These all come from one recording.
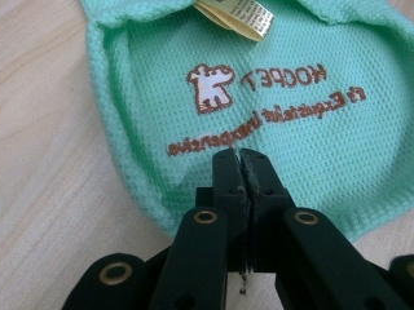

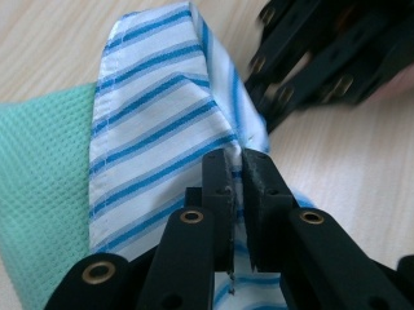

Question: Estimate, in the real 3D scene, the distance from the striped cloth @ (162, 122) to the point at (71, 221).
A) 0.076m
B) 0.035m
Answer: A

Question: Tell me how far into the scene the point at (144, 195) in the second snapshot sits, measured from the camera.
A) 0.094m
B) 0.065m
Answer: A

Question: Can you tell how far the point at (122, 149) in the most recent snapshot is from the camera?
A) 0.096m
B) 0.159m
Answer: A

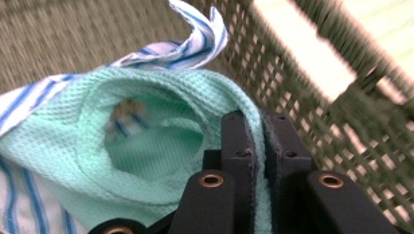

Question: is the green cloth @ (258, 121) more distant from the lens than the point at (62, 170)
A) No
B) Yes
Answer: A

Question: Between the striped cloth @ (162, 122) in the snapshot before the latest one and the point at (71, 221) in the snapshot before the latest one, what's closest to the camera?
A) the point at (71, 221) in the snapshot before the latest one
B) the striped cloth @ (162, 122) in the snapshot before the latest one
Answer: B

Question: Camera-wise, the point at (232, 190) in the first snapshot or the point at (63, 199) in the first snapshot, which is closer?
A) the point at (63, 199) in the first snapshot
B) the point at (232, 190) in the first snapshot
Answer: B

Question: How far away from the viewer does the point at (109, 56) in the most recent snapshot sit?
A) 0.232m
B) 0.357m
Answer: A

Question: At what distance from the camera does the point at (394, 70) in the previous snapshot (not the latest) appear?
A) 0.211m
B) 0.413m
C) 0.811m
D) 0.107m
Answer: D

